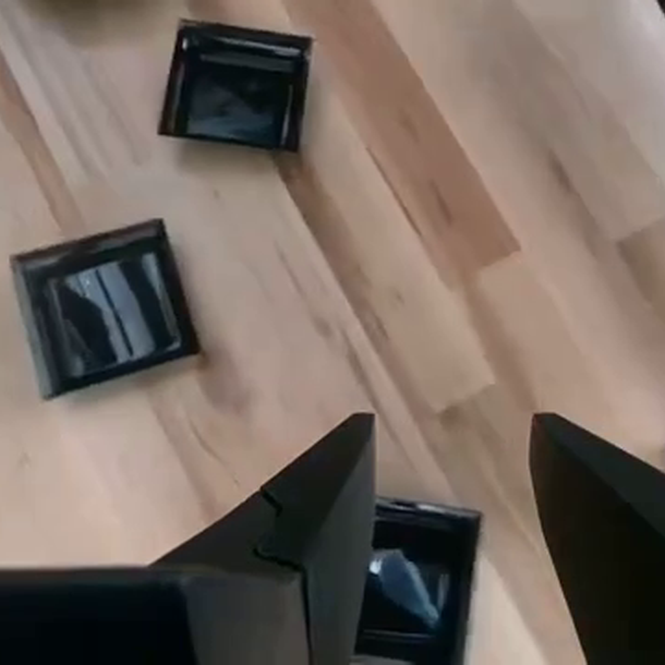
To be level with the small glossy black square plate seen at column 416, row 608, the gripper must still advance 8.7cm.
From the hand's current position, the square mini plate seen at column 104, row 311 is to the left.
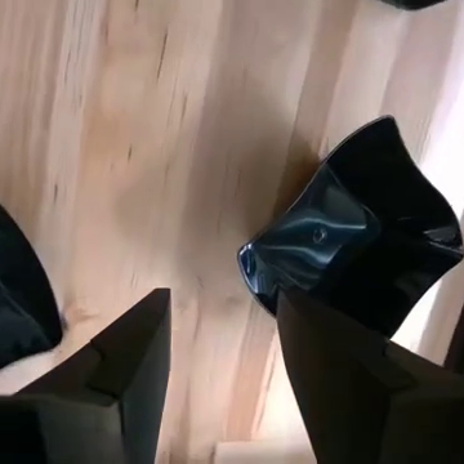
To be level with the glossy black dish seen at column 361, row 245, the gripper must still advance 8.1cm.
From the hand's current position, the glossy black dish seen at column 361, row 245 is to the right.
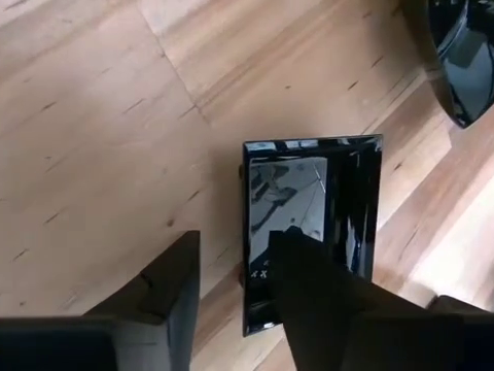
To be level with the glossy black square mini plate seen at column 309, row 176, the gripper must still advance 1.0cm.
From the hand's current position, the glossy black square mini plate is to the right.
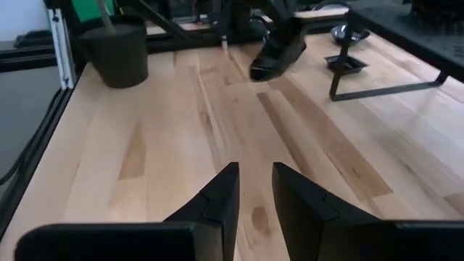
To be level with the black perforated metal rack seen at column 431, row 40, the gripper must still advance 14.5cm.
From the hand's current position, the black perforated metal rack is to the right.
